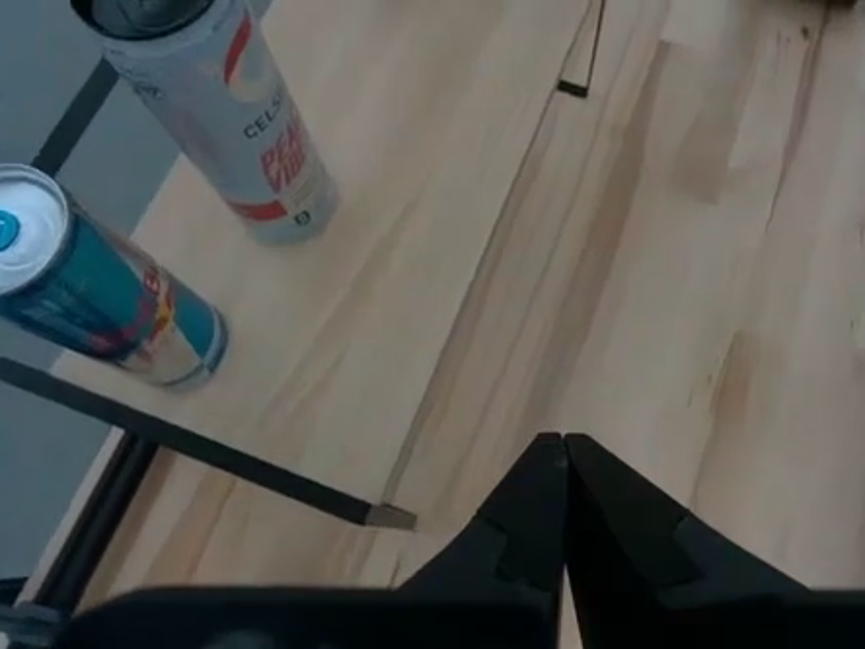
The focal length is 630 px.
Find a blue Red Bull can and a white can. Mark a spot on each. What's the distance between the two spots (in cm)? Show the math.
Blue Red Bull can: at (14, 252), depth ≈ 21.5 cm
White can: at (188, 55), depth ≈ 22.3 cm
Gap across the image ≈ 9.1 cm
Depth gap = 22.3 - 21.5 = 0.8 cm
Distance = √(gap across the image² + depth gap²) = √(9.1² + 0.8²) = 9.1 cm
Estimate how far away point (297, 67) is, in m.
0.396
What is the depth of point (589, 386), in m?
0.491
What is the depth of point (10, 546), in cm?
124.7
